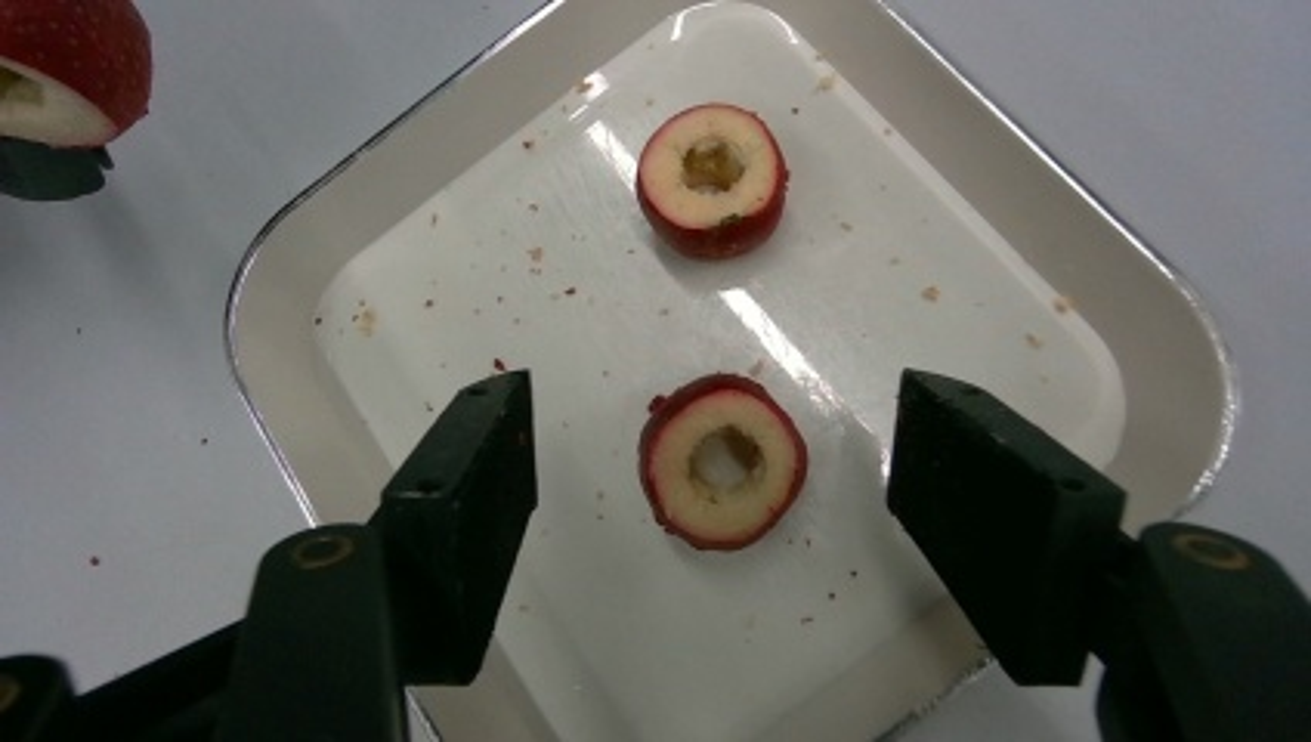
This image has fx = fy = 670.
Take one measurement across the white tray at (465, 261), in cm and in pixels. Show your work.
Real size ≈ 14.9 cm
Opposite edges: (473, 68), (950, 688)
Size in pixels = √((950 − 473)² + (688 − 68)²) = 782 px
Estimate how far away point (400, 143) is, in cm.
14.6
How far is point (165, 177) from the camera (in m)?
0.175
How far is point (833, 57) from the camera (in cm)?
14.6
